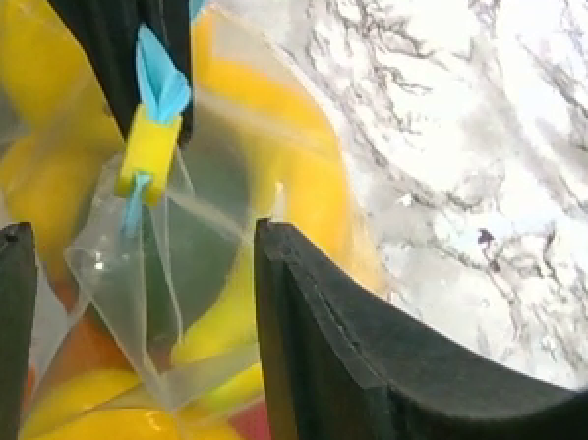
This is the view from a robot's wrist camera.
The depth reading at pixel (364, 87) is forty-seven centimetres.
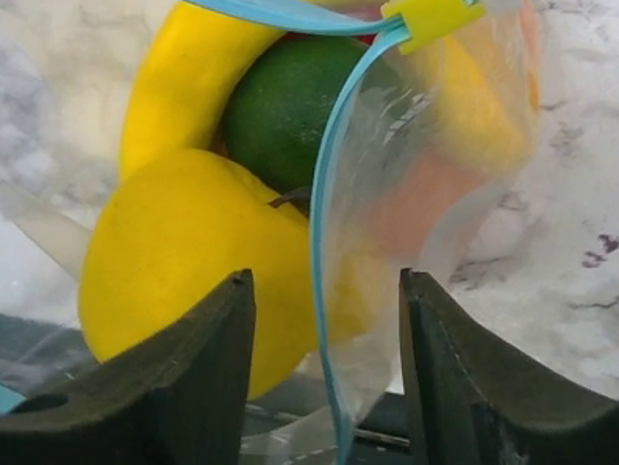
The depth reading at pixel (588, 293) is twenty-nine centimetres.
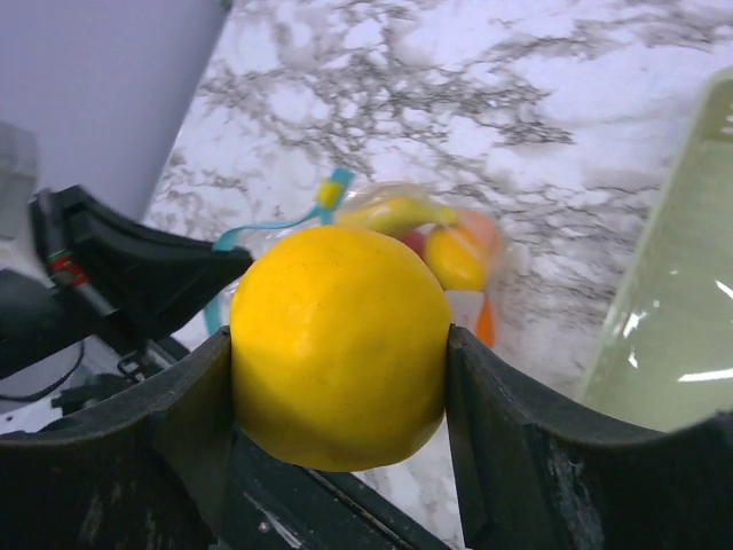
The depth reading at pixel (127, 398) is nine centimetres.
